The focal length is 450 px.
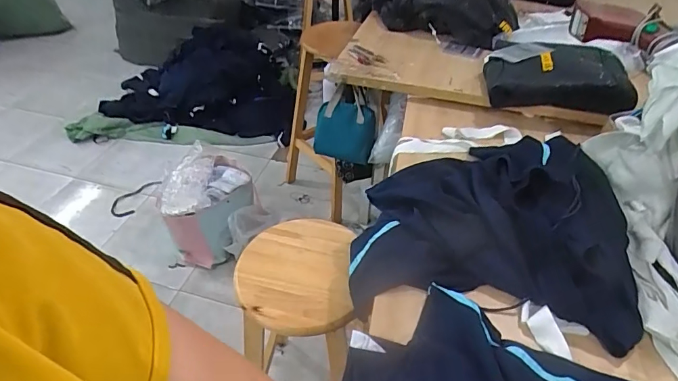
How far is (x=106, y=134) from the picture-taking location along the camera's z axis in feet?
7.559

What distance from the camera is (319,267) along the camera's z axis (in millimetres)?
953

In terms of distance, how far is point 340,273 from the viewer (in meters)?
0.925

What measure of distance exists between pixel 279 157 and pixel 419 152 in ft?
4.452

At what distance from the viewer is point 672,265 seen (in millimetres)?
715

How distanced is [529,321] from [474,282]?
0.099 meters

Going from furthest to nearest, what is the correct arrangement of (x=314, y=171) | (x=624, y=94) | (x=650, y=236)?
(x=314, y=171) > (x=624, y=94) > (x=650, y=236)

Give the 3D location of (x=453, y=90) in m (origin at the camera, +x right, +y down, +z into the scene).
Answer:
(0.278, -0.243, 1.104)

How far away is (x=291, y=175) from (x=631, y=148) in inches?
62.66

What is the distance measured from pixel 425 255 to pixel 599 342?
0.277 metres

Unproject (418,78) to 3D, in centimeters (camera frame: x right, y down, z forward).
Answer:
(21.7, -30.6, 123.8)

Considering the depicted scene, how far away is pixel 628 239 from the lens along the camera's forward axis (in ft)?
2.426

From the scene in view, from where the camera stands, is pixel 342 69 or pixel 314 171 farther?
pixel 314 171

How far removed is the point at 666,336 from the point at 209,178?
145.8 centimetres

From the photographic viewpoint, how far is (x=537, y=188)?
75.4cm

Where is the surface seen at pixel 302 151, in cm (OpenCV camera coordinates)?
(-15.8, -17.0, 197.8)

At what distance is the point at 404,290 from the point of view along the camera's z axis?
2.379 feet

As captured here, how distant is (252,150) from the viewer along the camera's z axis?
2.346m

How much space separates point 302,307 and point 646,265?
594 millimetres

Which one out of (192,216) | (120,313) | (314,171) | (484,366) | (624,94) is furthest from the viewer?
(314,171)

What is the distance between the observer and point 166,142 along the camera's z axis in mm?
2377

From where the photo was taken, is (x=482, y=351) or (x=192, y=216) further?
(x=192, y=216)

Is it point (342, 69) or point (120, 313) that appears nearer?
point (120, 313)
